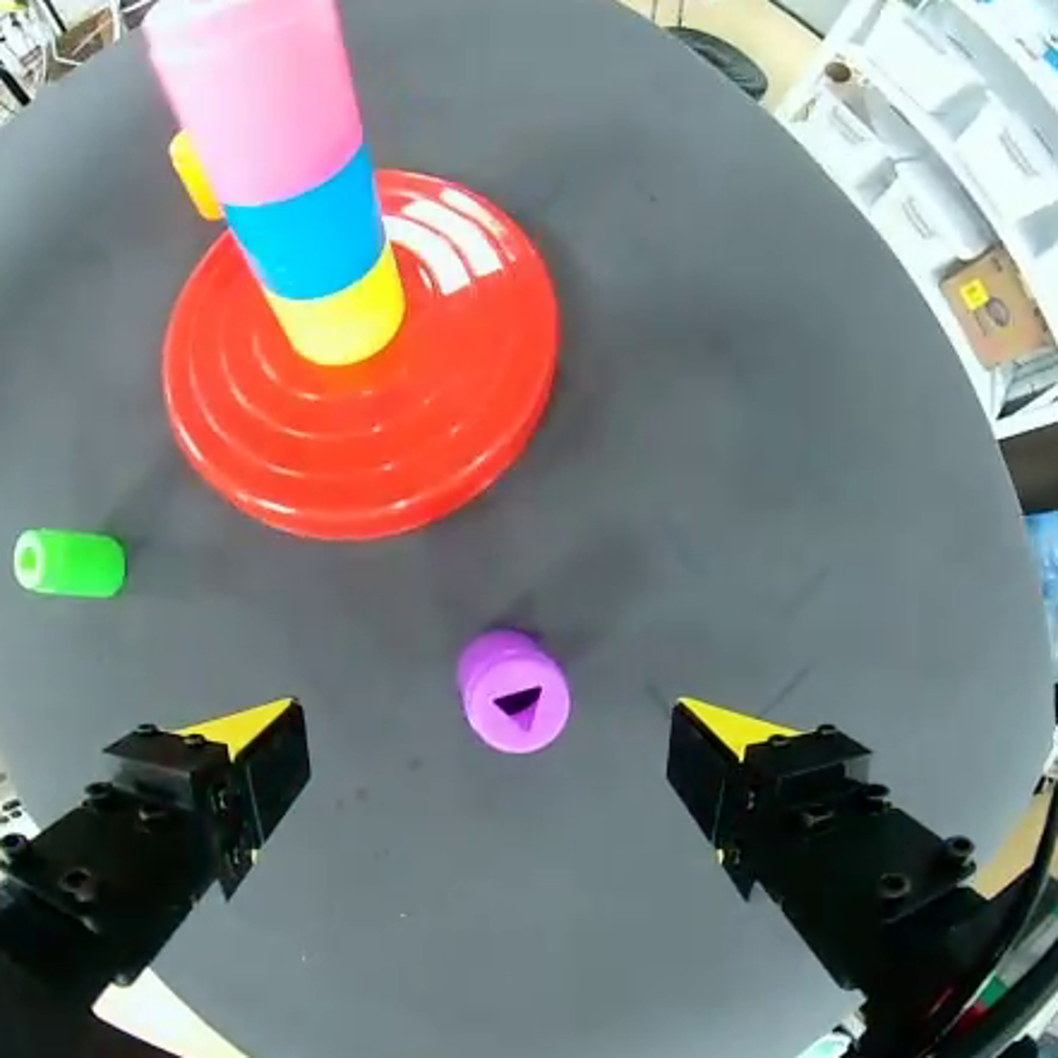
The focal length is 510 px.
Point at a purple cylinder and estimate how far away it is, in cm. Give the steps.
Pixel: (517, 696)
Edges: (473, 730), (548, 655)
Apparent size = √((548 − 473)² + (730 − 655)²) = 106 px
Physical size ≈ 3.1 cm
Depth = focal length × physical size / apparent size = 510 × 3.1 / 106 = 14.9 cm
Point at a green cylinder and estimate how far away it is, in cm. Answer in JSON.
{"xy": [80, 564], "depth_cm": 15.2}
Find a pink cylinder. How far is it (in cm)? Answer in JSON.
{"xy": [277, 128], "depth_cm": 7.0}
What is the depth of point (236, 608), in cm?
18.6
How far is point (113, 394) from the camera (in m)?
0.188
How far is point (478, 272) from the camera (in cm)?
18.4
